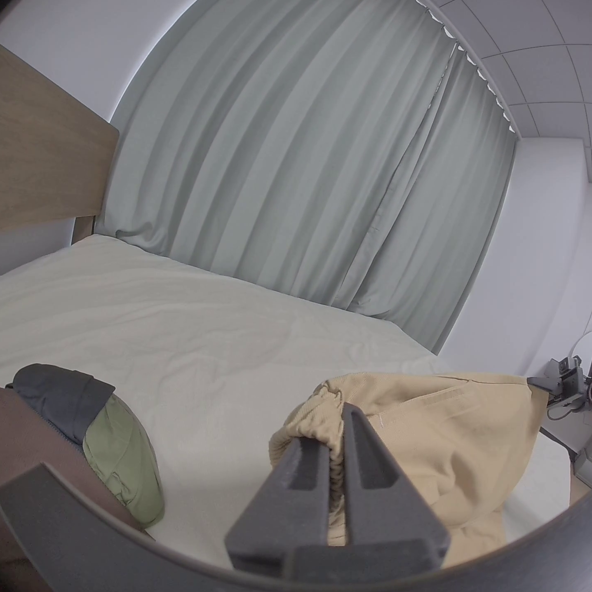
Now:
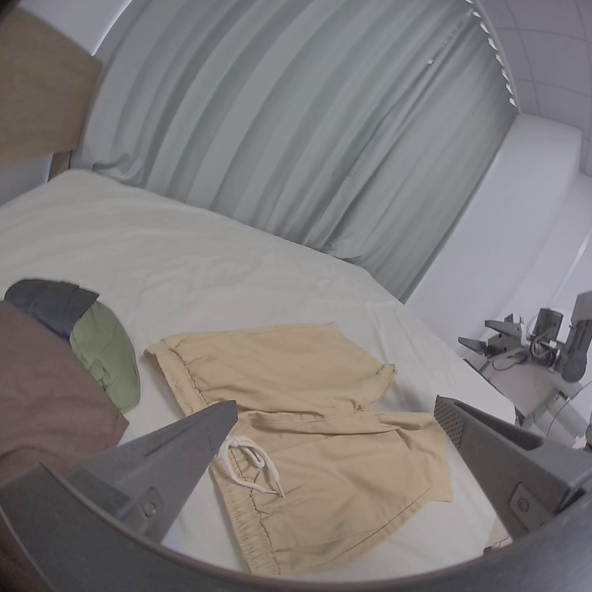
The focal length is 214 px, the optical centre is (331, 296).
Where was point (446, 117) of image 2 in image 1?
[454, 159]
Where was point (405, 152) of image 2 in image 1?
[421, 201]
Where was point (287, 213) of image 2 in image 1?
[312, 275]
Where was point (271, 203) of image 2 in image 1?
[295, 266]
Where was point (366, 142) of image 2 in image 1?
[382, 196]
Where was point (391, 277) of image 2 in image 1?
[421, 328]
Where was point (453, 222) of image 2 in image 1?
[476, 262]
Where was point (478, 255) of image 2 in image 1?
[507, 292]
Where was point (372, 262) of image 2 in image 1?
[401, 315]
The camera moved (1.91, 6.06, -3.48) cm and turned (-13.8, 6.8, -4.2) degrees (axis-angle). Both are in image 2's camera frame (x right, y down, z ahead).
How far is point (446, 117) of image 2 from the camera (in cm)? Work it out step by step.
Match in image 1: (454, 159)
Lens distortion: too large to triangulate
Depth by eye ≈ 118.7 cm
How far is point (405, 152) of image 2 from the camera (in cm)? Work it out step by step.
Match in image 1: (421, 201)
Lens distortion: too large to triangulate
Depth by eye ≈ 125.7 cm
